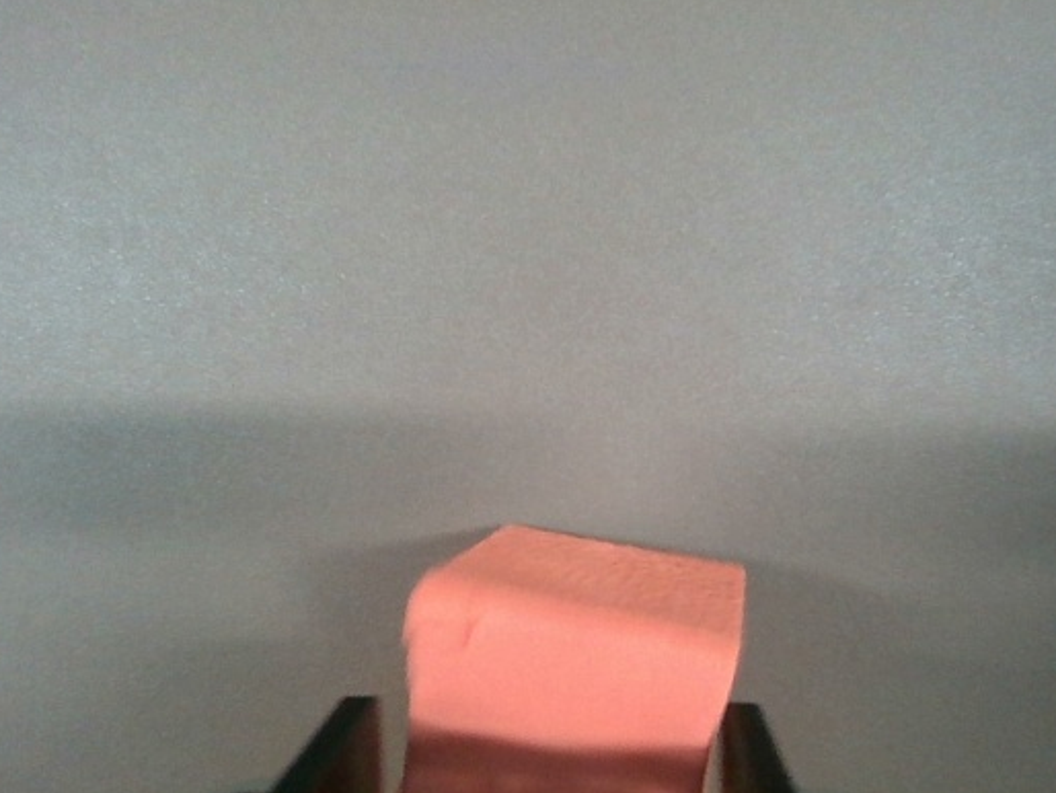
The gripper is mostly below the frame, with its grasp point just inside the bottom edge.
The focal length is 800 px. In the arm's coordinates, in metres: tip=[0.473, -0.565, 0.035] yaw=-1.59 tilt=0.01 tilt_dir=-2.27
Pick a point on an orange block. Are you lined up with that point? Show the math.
Orange block: at (566, 748)
Going straight down, the gripper lands at: (550, 759)
Offset right in the image ≈ 0.005 m
Offset up in the image ≈ 0.013 m
Image right, in the arm's axes = (cos(yaw), sin(yaw)) = (cos(-1.59), sin(-1.59)) = (-0.019, -1.000)
Image up, in the arm's axes = (-sin(yaw), cos(yaw)) = (1.000, -0.019)
Move = offset right · image right + offset up · image up = 0.005 · (-0.019, -1.000) + 0.013 · (1.000, -0.019) = (0.013, -0.005) m
Target = tip + move = (0.473, -0.565) + (0.013, -0.005) = (0.486, -0.570) m
Distance to move = √(0.013² + (-0.005)²) = 0.014 m
Lined up (within 0.02 m)? 0.014 < 0.02, so yes
